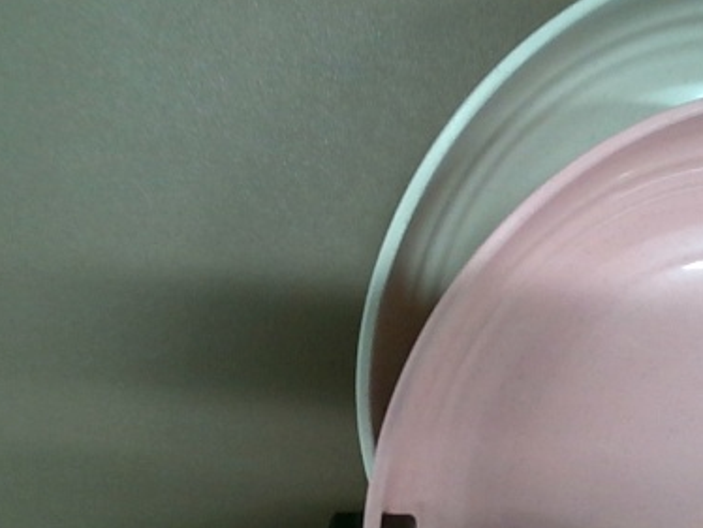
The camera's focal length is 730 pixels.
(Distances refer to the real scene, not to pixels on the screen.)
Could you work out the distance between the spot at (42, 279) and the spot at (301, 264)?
About 0.068m
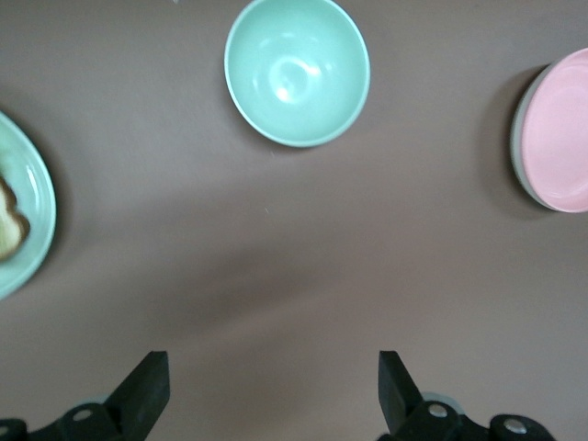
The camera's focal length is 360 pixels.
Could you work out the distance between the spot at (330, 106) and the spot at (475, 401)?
About 0.466m
